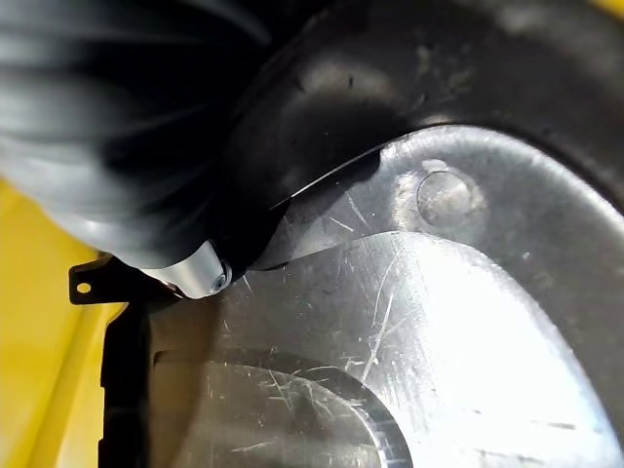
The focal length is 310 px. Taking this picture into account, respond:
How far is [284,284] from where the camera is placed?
0.355 ft

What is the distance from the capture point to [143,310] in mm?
131

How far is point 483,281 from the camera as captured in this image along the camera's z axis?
8.1cm

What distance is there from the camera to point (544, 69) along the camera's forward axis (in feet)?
0.235

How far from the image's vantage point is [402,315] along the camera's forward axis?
0.285 feet

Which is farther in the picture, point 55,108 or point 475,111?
point 475,111

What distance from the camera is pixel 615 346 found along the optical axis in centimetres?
6.5

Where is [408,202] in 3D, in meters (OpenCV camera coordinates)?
(0.033, -0.014, 0.093)

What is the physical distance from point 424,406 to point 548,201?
2.40 inches

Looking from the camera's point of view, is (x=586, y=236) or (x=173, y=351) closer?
(x=586, y=236)

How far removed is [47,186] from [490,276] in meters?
0.107

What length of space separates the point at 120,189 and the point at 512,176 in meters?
0.096

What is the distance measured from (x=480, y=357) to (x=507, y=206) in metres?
0.040

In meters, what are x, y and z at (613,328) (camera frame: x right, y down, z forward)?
(0.068, 0.017, 0.066)

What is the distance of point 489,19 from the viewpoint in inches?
2.81

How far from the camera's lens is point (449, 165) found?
0.089m

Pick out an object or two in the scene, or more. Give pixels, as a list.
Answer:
- round stud (445, 195)
